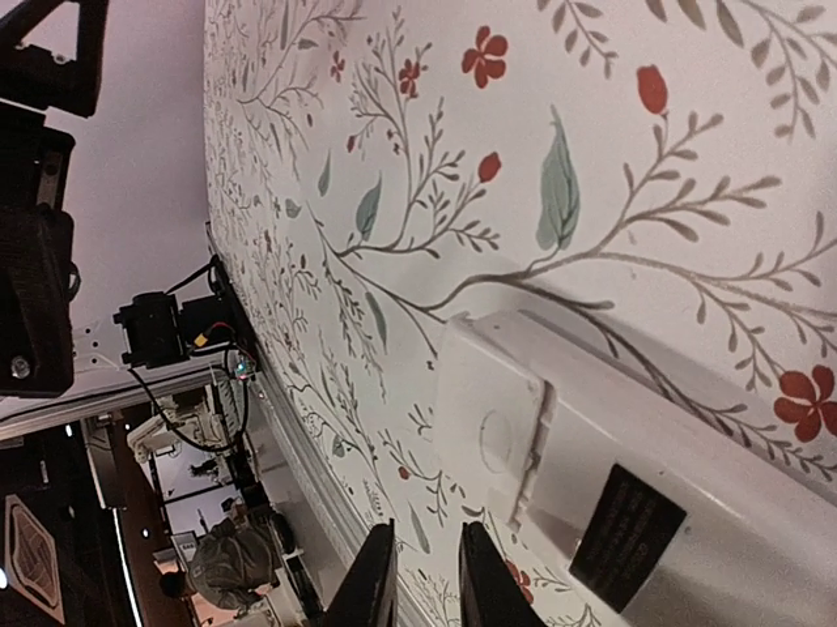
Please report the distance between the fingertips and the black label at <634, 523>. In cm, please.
The gap is 4.7 cm.
